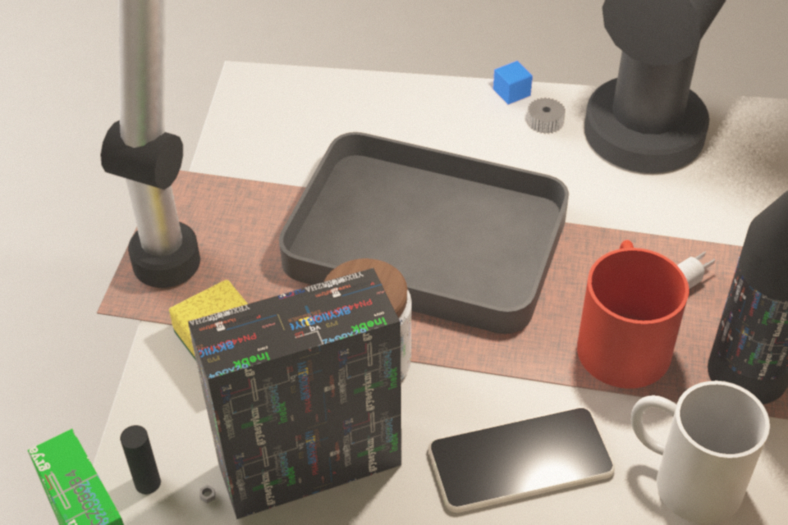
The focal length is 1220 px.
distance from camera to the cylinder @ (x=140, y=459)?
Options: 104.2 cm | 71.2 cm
104.2 cm
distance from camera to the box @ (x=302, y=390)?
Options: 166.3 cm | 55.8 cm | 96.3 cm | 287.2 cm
96.3 cm
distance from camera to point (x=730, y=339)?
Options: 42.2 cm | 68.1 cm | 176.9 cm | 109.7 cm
109.7 cm
